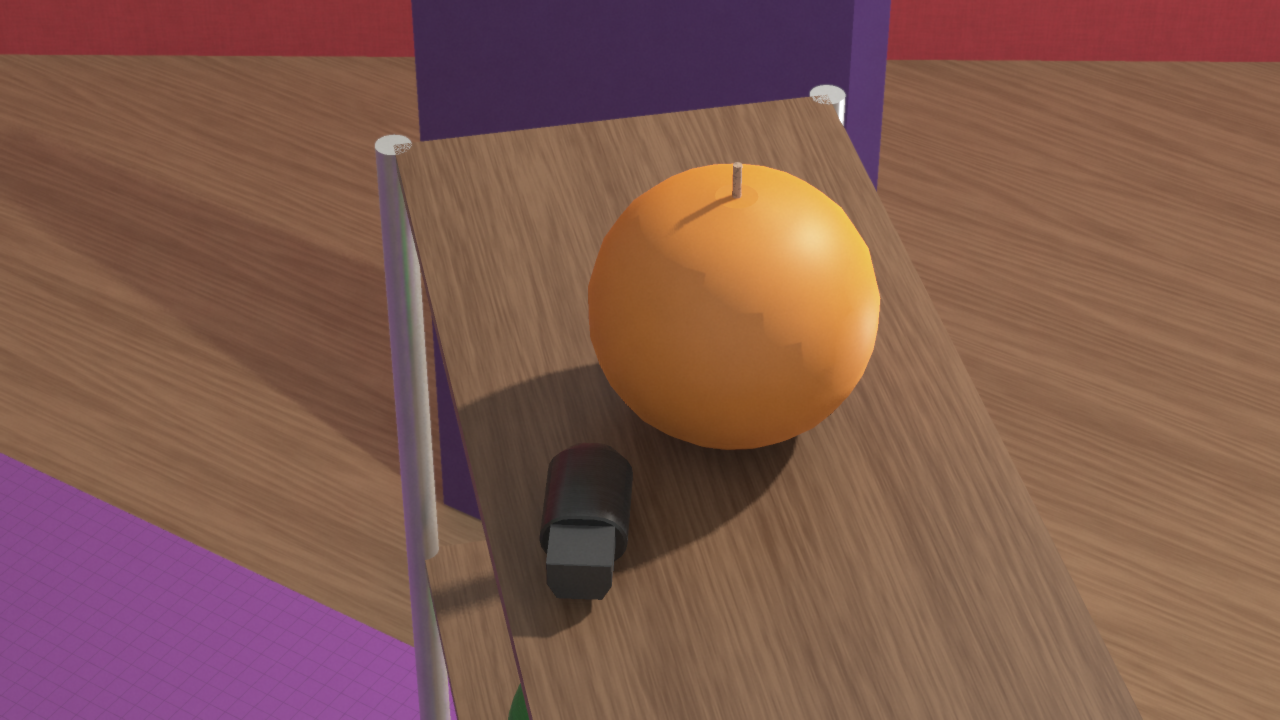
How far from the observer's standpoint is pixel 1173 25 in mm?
3655

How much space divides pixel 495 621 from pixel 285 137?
2.694m

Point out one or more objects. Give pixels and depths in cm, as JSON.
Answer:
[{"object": "plug", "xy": [585, 519], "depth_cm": 65.3}]

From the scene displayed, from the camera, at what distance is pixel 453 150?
2.691 ft

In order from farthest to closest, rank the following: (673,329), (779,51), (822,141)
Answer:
(779,51) → (822,141) → (673,329)

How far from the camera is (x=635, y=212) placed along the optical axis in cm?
67.7

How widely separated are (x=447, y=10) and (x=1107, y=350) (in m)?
1.097

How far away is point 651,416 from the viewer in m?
0.677

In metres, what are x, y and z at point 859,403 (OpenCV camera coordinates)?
(0.064, 0.013, 0.717)

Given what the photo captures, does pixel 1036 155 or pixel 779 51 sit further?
pixel 1036 155

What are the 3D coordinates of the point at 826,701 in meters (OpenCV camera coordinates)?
(0.047, 0.087, 0.625)

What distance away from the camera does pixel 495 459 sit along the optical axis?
2.289ft

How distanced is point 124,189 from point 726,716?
2.921 metres

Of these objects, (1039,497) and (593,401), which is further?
(1039,497)

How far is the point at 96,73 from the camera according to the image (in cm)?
366.4

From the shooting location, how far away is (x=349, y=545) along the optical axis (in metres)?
2.862

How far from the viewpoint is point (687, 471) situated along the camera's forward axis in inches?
27.32

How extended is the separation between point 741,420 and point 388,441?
2.366 meters
